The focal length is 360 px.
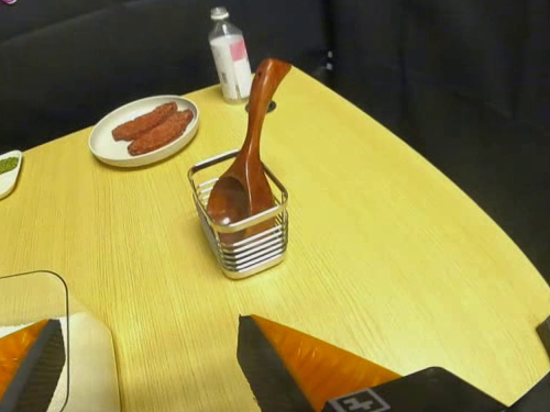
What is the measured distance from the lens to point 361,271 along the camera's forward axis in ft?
1.13

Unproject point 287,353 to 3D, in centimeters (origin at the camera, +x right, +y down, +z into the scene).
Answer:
(0.9, 5.9, 11.9)

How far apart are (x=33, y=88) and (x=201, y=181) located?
1.831 ft

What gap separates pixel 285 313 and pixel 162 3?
722 millimetres

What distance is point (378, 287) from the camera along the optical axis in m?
0.33

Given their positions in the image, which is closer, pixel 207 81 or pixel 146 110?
pixel 146 110

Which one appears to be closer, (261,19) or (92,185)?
(92,185)

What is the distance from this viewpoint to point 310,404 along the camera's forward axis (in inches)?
3.43

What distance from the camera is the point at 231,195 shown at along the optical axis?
1.052 feet

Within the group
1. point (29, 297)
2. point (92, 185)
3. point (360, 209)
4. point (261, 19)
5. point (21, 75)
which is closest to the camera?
point (29, 297)

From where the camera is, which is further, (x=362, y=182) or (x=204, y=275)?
(x=362, y=182)

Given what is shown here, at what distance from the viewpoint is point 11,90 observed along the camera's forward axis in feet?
1.84

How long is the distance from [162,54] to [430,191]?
0.65 meters

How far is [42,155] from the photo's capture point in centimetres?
57.2

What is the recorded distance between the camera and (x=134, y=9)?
0.60 metres

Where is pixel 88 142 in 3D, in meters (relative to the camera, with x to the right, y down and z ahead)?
(-0.317, -0.125, 0.537)

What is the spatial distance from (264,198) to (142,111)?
0.44 metres

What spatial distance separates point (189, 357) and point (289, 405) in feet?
0.75

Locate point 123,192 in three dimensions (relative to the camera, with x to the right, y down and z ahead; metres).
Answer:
(-0.213, -0.020, 0.466)

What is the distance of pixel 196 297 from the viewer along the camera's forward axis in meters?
0.34

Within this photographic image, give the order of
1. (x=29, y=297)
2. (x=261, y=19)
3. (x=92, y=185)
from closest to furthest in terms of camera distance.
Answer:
(x=29, y=297), (x=92, y=185), (x=261, y=19)

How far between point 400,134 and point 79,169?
0.79m

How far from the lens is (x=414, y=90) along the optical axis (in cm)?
79.2
